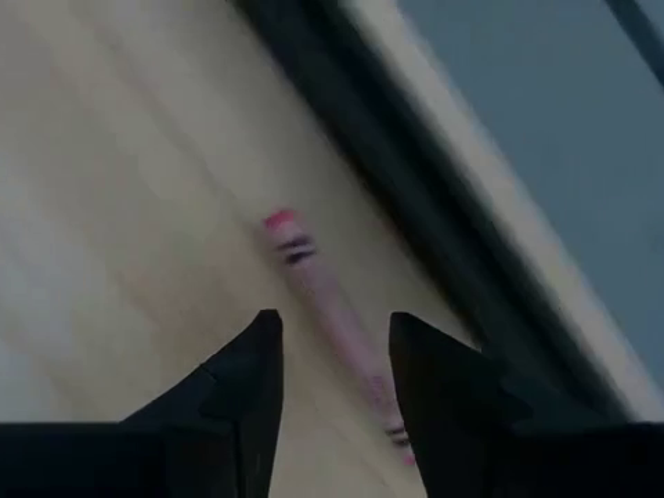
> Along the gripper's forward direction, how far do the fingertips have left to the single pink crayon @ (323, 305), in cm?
2.0cm
